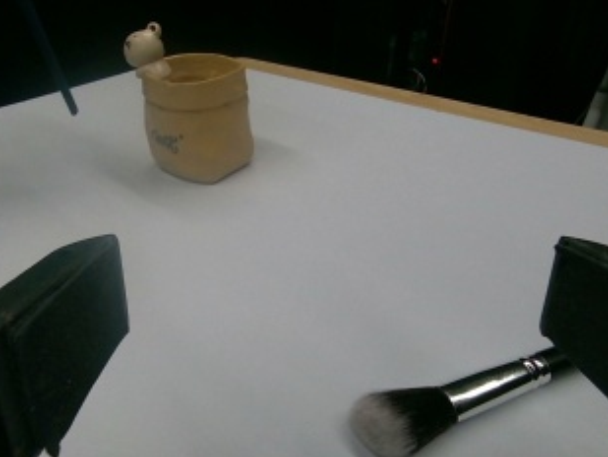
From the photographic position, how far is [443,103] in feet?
1.653

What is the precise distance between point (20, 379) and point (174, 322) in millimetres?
159

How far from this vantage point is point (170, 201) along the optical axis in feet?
0.996

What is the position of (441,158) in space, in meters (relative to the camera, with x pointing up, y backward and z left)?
(0.056, -0.347, -0.111)

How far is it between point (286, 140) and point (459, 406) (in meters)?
0.277

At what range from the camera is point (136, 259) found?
0.252 metres

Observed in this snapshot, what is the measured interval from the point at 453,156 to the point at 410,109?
4.38 inches

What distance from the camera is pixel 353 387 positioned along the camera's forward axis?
0.178m

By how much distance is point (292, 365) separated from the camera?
18.8 centimetres

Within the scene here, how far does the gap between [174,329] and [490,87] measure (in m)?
1.718

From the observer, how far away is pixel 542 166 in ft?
1.088

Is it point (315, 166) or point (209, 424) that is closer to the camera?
point (209, 424)

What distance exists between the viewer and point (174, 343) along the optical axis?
19.9 centimetres

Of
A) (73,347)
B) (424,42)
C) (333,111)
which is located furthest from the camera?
(424,42)

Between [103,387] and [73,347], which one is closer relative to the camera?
[73,347]

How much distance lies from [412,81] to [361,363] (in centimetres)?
193.2

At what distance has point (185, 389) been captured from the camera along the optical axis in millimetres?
180

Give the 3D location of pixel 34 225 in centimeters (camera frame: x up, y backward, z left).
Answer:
(0.2, -28.3, 18.2)

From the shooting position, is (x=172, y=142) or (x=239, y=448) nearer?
(x=239, y=448)

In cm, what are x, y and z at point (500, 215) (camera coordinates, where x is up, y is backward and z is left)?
(0.8, -27.9, -12.7)

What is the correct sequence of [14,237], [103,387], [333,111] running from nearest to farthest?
[103,387]
[14,237]
[333,111]

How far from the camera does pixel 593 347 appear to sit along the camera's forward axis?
0.078 metres

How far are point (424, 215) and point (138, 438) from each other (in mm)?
206
